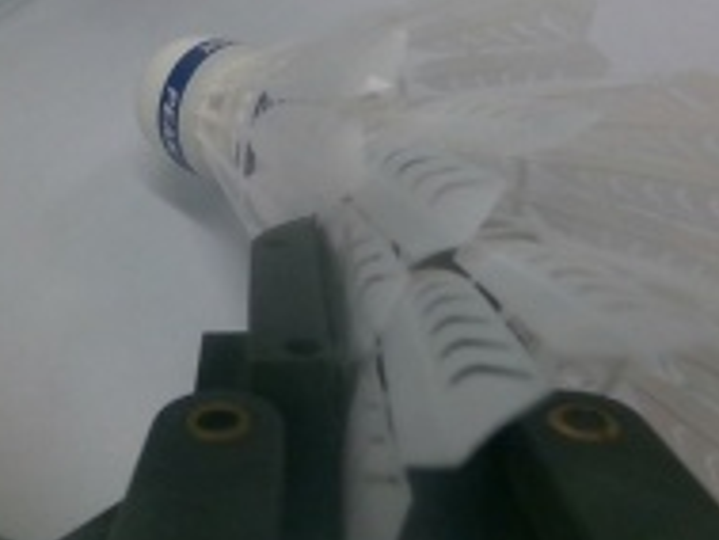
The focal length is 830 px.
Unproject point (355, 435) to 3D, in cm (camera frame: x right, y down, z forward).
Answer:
(-0.1, 1.6, 7.9)

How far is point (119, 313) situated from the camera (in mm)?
144

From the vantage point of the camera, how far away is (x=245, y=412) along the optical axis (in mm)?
70

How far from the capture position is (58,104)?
7.13 inches

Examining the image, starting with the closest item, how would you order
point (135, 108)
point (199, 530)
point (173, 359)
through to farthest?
point (199, 530) → point (173, 359) → point (135, 108)

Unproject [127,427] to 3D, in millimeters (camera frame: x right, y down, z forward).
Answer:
(-37, 25, 130)

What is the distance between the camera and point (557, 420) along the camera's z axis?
0.072 meters

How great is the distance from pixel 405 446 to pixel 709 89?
108 mm

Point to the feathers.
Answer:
(462,165)

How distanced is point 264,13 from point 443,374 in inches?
5.30

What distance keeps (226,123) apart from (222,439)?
0.084 m

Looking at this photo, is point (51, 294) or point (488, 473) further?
point (51, 294)

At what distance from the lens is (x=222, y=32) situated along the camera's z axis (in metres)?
0.188

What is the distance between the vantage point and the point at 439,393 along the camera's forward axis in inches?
3.03

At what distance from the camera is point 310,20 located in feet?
0.610

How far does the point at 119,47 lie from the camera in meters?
0.190

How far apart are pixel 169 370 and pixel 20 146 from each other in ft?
0.238

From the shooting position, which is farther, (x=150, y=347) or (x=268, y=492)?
(x=150, y=347)
